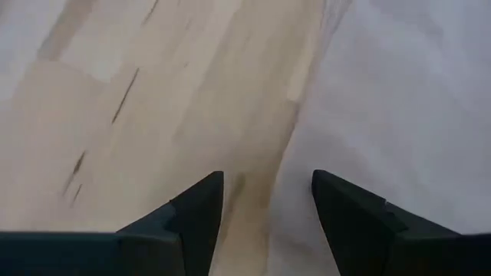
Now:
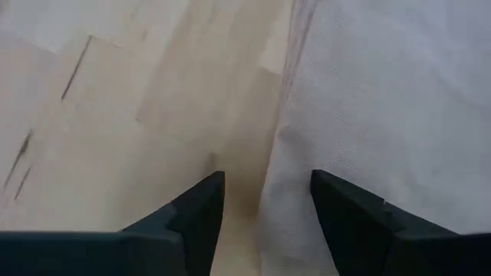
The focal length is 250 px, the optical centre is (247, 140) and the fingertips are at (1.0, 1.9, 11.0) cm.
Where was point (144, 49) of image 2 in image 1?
[184, 78]
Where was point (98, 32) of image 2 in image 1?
[144, 63]
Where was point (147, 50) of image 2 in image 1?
[187, 79]
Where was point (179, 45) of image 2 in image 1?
[215, 75]
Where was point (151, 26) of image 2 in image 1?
[191, 58]
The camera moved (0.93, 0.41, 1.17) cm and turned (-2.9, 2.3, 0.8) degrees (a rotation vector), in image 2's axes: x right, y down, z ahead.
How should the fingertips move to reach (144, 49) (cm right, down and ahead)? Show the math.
Same point in image 1: (184, 78)
Lens distortion: small
Corrected for the turn = (184, 78) rotated by (2.9, -2.3, -0.8) degrees = (171, 65)
Shift in x = 171 − 144 = 27 px
Pixels from centre = 171 − 247 = -76 px
Depth = (focal length × move right − pixels from centre × move ahead) / shift = (250 × 0.93 − (-76) × 1.17) / 27 = (232.5 − (-88.92)) / 27 = 321.42 / 27 = 11.9 cm
Right of the camera = (x − centre x) × depth / focal length = (144 − 247) × 11.9 / 250 = -4.9 cm
Down from the camera = (y − centre y) × depth / focal length = (49 − 140) × 11.9 / 250 = -4.3 cm
From the fingertips = (right, down, depth) − fingertips = (-4.9, -4.3, 11.9) − (1.0, 1.9, 11.0) = (-5.9, -6.2, 0.9) cm
Would closing now pinch that exact spot? no
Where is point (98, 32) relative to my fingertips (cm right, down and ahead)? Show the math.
Same point in image 1: (144, 63)
Lens distortion: small
Corrected for the turn = (144, 63) rotated by (2.9, -2.3, -0.8) degrees = (129, 49)
Shift in x = 129 − 98 = 31 px
Pixels from centre = 129 − 247 = -118 px
Depth = (focal length × move right − pixels from centre × move ahead) / shift = (250 × 0.93 − (-118) × 1.17) / 31 = (232.5 − (-138.06)) / 31 = 370.56 / 31 = 12.0 cm
Right of the camera = (x − centre x) × depth / focal length = (98 − 247) × 12.0 / 250 = -7.2 cm
Down from the camera = (y − centre y) × depth / focal length = (32 − 140) × 12.0 / 250 = -5.2 cm
From the fingertips = (right, down, depth) − fingertips = (-7.2, -5.2, 12.0) − (1.0, 1.9, 11.0) = (-8.2, -7.1, 1.0) cm
Would closing now pinch that exact spot? no
